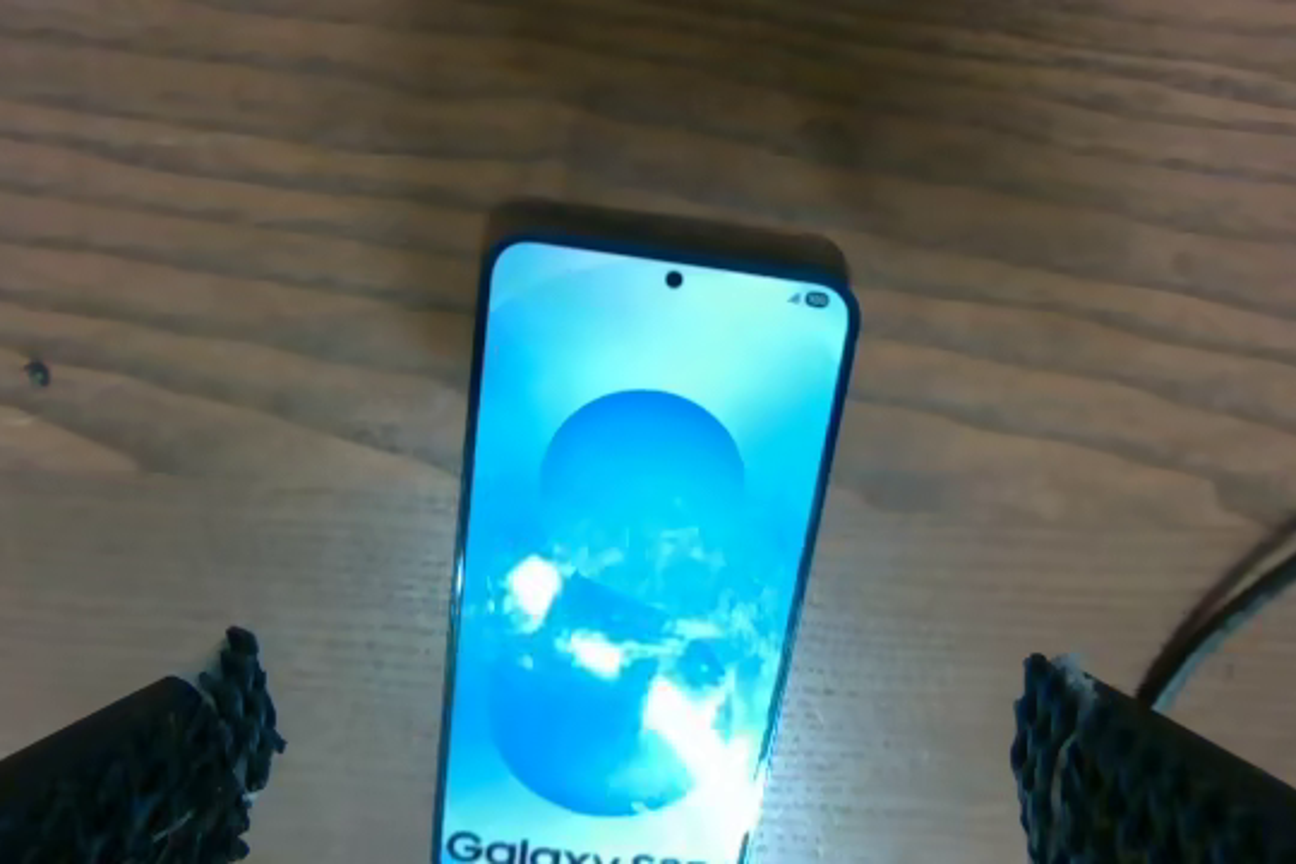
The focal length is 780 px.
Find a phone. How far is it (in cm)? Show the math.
Pixel: (666, 339)
Edge pixels: (458, 528), (807, 566)
Apparent size = √((807 - 458)² + (566 - 528)²) = 351 px
Real size ≈ 7.4 cm
Depth = focal length × real size / apparent size = 780 × 7.4 / 351 = 16.4 cm
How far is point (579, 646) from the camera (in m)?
0.171
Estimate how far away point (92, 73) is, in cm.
14.9
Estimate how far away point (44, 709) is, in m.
0.182
